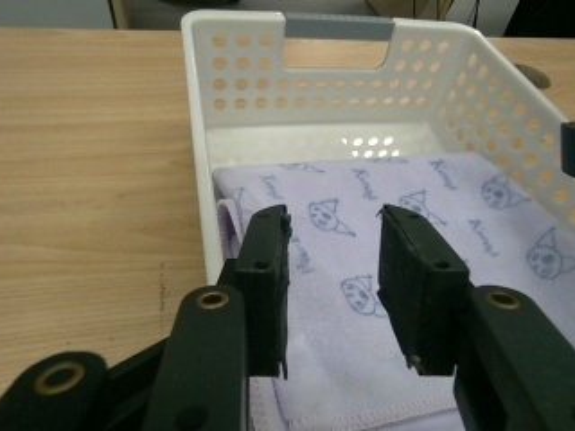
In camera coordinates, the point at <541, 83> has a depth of 419mm.
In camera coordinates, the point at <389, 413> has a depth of 159mm.
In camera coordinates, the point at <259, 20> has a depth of 245mm.
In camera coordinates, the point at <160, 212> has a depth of 244mm.
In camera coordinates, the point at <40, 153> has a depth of 260mm.
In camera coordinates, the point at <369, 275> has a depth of 198mm.
